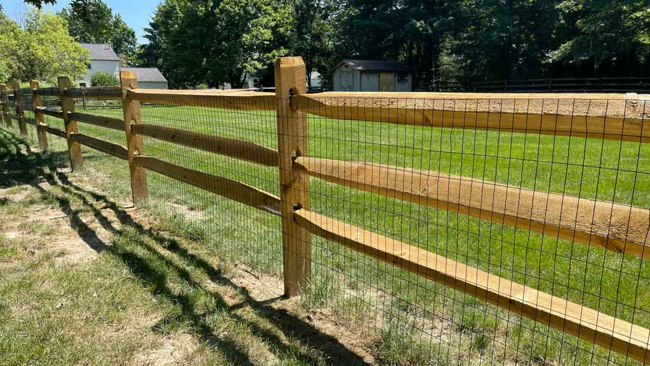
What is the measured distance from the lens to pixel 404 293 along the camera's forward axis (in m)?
3.68

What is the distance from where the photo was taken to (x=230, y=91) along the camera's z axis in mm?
4359

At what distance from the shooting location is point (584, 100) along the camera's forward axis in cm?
194

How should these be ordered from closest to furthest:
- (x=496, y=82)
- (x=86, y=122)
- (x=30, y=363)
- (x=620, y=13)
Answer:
(x=30, y=363)
(x=86, y=122)
(x=620, y=13)
(x=496, y=82)

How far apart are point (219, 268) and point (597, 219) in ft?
10.4

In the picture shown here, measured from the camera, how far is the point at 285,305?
3.64 meters

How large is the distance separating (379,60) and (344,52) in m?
5.12

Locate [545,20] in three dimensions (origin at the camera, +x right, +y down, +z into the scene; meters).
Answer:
(16.02, -11.83, 34.91)

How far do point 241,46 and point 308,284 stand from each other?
38.2 meters

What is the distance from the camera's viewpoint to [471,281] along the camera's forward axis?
248cm

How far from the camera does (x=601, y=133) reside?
1912 mm

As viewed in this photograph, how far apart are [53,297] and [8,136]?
441 inches

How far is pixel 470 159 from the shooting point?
852 centimetres

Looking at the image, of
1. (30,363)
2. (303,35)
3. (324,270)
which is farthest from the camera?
(303,35)

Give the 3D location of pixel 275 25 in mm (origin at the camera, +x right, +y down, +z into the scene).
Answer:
(-4485, -14382, 43812)

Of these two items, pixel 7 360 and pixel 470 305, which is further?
pixel 470 305

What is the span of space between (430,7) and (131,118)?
42246mm

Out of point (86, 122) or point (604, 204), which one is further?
point (86, 122)

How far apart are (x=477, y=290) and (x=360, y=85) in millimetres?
40140

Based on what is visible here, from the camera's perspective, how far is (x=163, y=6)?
169ft

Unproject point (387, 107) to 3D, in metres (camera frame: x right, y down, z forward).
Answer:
(0.36, -0.43, 2.75)

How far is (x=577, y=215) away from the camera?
6.81ft

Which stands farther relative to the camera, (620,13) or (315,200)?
(620,13)
